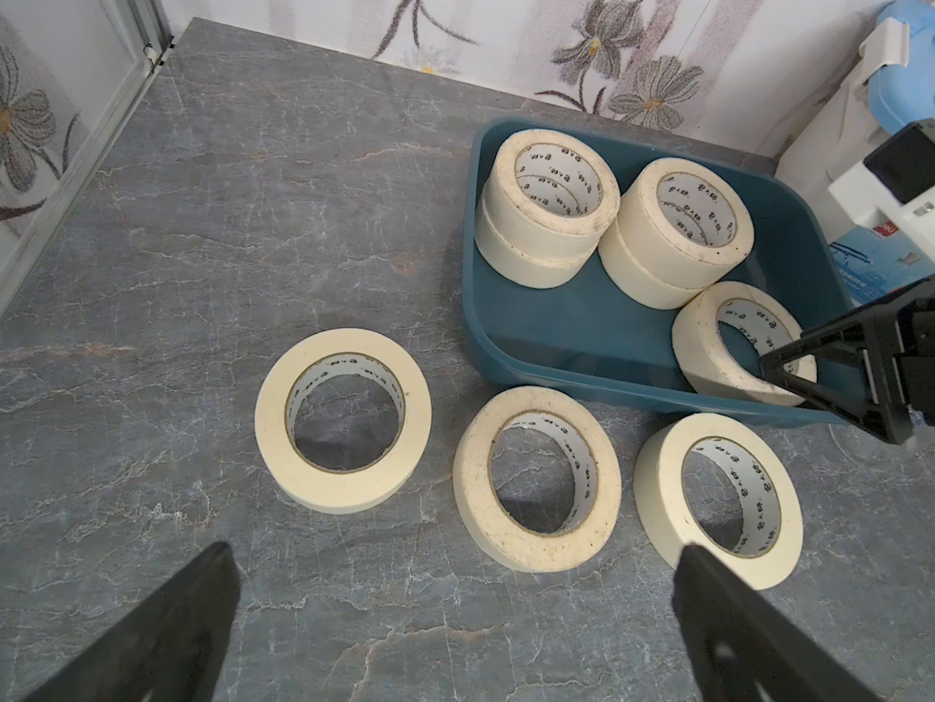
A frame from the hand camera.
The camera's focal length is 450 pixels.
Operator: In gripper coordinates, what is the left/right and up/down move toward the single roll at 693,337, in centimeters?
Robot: right: 21.4 cm, down: 10.9 cm
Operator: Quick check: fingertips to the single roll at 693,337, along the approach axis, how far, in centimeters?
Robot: about 28.3 cm
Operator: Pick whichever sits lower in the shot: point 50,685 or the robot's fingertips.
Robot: point 50,685
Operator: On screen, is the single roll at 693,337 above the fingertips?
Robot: yes
